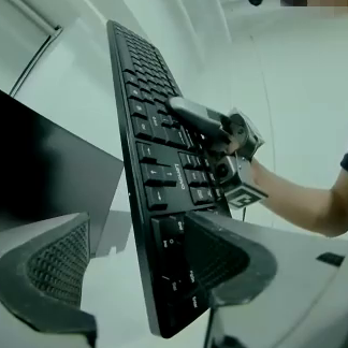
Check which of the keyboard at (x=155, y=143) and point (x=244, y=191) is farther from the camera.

point (x=244, y=191)

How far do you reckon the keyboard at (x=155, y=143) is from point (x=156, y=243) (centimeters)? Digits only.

6.9

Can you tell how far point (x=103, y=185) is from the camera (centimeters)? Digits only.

50.6

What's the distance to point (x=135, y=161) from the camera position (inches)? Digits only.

4.2

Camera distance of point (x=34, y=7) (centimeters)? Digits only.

29.6

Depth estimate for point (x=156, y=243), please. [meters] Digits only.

0.100

